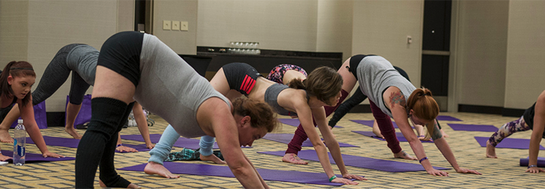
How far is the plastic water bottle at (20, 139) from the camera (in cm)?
327.9
